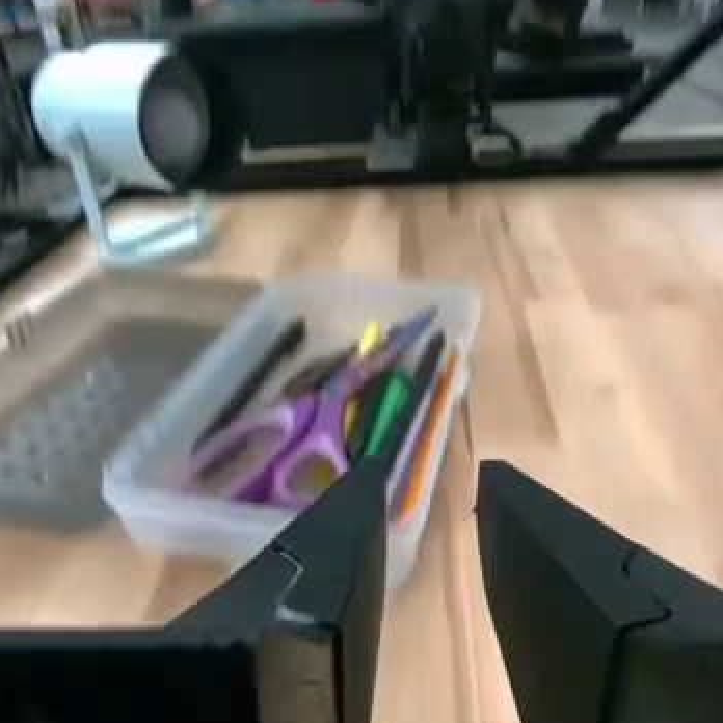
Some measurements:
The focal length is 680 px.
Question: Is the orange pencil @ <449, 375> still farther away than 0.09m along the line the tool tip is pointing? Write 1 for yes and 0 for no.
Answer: 1

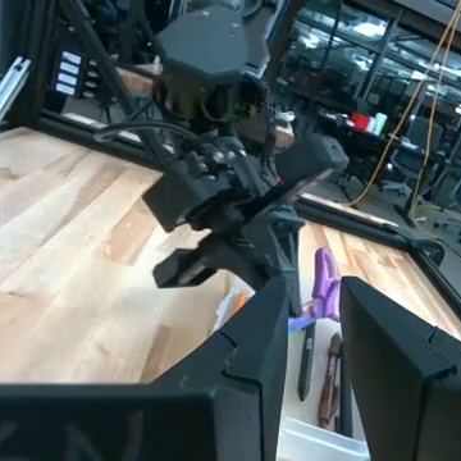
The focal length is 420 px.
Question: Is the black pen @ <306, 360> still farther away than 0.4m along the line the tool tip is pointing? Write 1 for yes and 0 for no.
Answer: 0

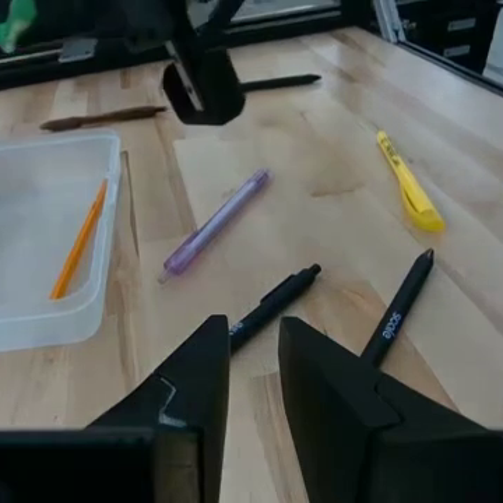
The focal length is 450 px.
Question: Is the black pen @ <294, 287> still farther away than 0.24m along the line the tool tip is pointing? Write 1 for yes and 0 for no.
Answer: 0

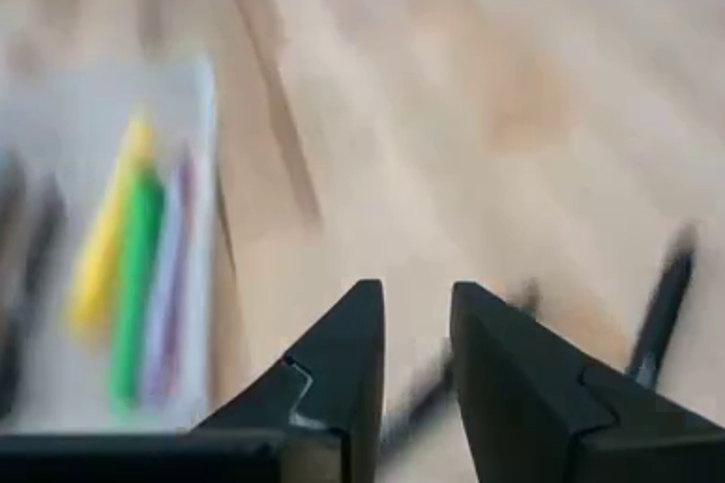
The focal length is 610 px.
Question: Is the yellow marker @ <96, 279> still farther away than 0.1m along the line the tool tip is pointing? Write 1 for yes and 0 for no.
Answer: 1

